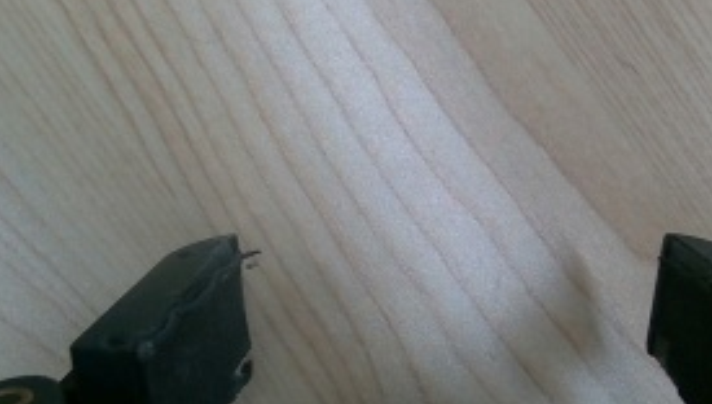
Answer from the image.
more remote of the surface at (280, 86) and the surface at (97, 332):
The surface at (280, 86).
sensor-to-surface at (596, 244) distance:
116 mm.
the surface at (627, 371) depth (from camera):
111 mm.
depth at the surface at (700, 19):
128 mm.
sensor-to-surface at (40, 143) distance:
116 mm.
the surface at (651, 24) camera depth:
127 mm.
